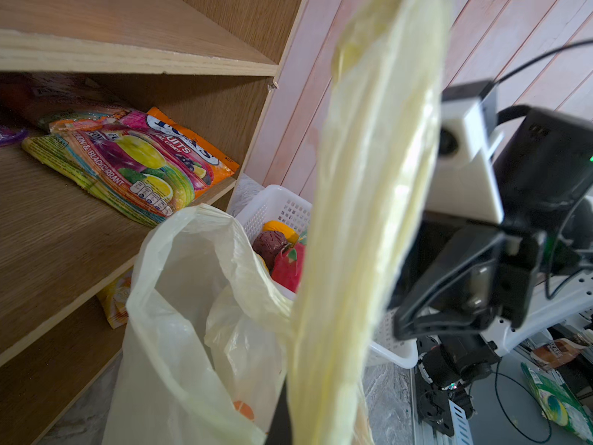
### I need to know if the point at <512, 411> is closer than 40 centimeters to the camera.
nope

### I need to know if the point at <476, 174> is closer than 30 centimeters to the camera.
yep

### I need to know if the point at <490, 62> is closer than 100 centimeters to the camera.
yep

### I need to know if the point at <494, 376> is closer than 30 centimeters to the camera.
nope

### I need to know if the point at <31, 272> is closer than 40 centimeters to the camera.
yep

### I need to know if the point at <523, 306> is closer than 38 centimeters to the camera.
yep

